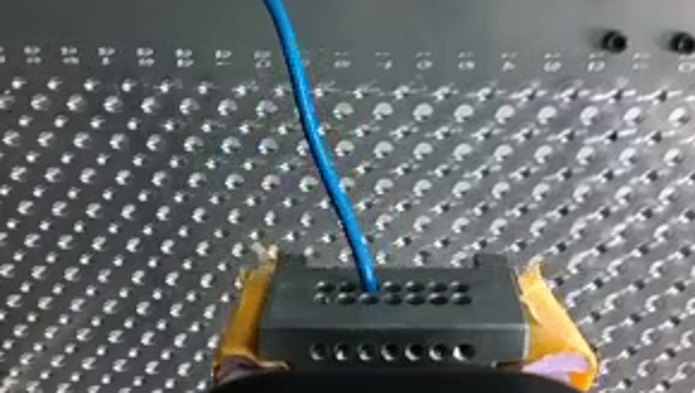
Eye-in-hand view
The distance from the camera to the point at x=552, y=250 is 37 cm.
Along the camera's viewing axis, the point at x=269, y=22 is 35 cm out.
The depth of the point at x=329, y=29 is 35 cm.
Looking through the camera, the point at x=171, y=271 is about 41 cm away.
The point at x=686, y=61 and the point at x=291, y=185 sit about 20 cm from each other.
